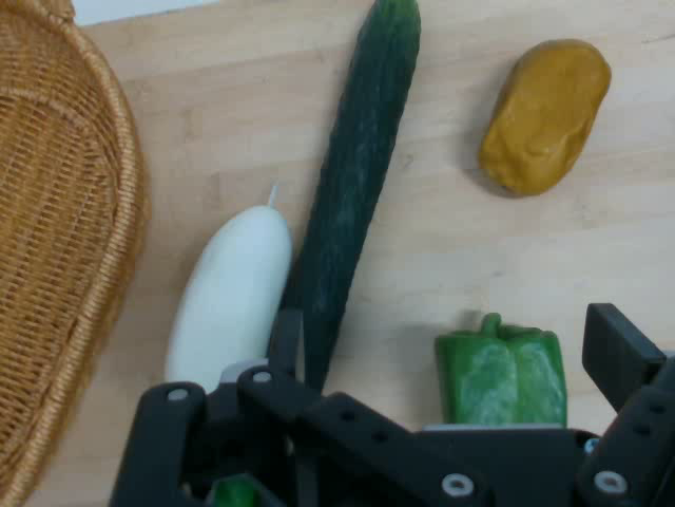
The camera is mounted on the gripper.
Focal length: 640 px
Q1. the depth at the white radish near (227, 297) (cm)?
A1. About 33.0 cm.

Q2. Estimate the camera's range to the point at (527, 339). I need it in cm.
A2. About 31.5 cm.

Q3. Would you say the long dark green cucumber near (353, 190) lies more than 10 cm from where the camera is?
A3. Yes.

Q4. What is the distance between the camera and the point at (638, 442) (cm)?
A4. About 10.4 cm.

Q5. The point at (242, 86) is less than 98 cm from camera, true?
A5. Yes.

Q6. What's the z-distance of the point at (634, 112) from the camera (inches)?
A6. About 15.1 in.

